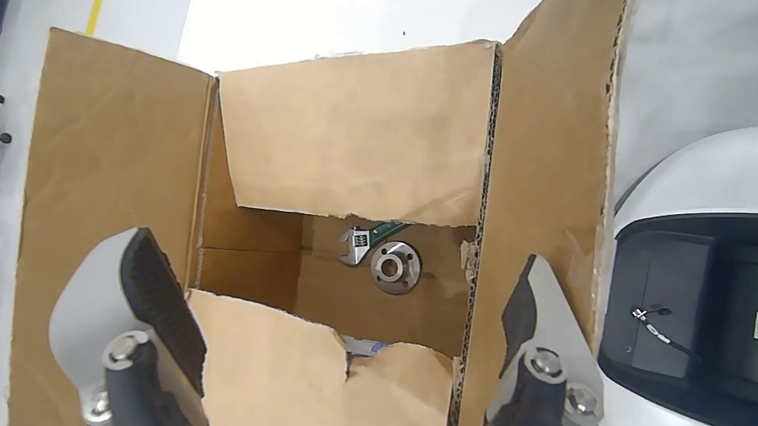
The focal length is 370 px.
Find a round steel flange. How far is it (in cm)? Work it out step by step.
Position in the image: (395, 269)
Edge pixels: (390, 242), (403, 293)
Size in the image = √((403 - 390)² + (293 - 242)²) = 53 px
Actual size ≈ 5.7 cm
Distance = focal length · actual size / size in the image = 370 · 5.7 / 53 = 39.8 cm
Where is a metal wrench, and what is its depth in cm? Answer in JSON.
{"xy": [358, 241], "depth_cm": 41.5}
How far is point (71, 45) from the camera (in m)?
0.256
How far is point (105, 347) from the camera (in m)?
0.082
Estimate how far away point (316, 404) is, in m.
0.248
